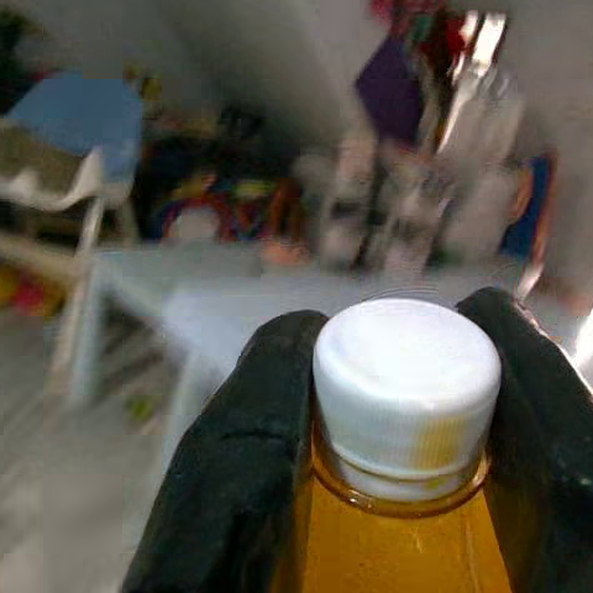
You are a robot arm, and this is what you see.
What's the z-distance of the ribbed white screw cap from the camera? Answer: 6.5 cm.
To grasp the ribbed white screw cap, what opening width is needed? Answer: 2.4 cm.
